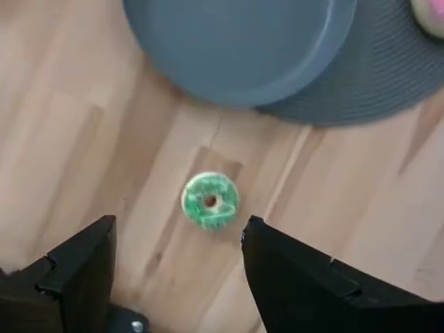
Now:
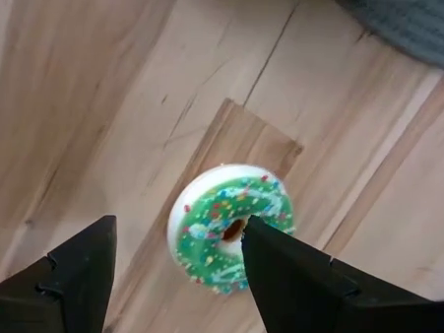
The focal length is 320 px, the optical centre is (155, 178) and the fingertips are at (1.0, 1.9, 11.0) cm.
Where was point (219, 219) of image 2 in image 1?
[199, 192]
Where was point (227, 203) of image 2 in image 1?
[203, 185]
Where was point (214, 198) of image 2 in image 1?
[197, 184]
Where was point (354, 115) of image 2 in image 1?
[267, 149]
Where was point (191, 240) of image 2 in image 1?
[191, 202]
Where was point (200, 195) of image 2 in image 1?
[192, 183]
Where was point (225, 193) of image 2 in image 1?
[202, 181]
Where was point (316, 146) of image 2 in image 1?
[250, 164]
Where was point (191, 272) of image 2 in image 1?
[194, 218]
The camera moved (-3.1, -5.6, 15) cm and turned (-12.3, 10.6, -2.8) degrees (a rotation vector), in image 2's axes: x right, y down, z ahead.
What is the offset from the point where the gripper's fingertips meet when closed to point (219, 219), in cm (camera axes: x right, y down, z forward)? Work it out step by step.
In image 1: (199, 192)
Lens distortion: small
Without the rotation = (199, 192) rotated by (12.3, -10.6, 2.8) degrees = (140, 123)
Disparity in y = 123 - 219 = -96 px
Pixels from centre = 123 - 178 = -55 px
Depth = (focal length * move down - pixels from centre * move ahead) / disparity = (320 * (-5.6) - (-55) * 15) / (-96) = (-1792 - (-825)) / (-96) = -967 / (-96) = 10.1 cm
Right of the camera = (x - centre x) * depth / focal length = (219 - 155) * 10.1 / 320 = 2.0 cm
Down from the camera = (y - centre y) * depth / focal length = (219 - 178) * 10.1 / 320 = 1.3 cm
Offset = (right, down, depth) - fingertips = (2.0, 1.3, 10.1) - (1.0, 1.9, 11.0) = (1.0, -0.6, -0.9) cm
Is that point where the fingertips would close? yes
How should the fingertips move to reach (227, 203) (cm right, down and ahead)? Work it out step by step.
In image 1: (203, 185)
Lens distortion: small
Without the rotation = (203, 185) rotated by (12.3, -10.6, 2.8) degrees = (145, 117)
Disparity in y = 117 - 203 = -86 px
Pixels from centre = 117 - 178 = -61 px
Depth = (focal length * move down - pixels from centre * move ahead) / disparity = (320 * (-5.6) - (-61) * 15) / (-86) = (-1792 - (-915)) / (-86) = -877 / (-86) = 10.2 cm
Right of the camera = (x - centre x) * depth / focal length = (227 - 155) * 10.2 / 320 = 2.3 cm
Down from the camera = (y - centre y) * depth / focal length = (203 - 178) * 10.2 / 320 = 0.8 cm
Offset = (right, down, depth) - fingertips = (2.3, 0.8, 10.2) - (1.0, 1.9, 11.0) = (1.3, -1.1, -0.8) cm
Is that point where the fingertips would close? maybe
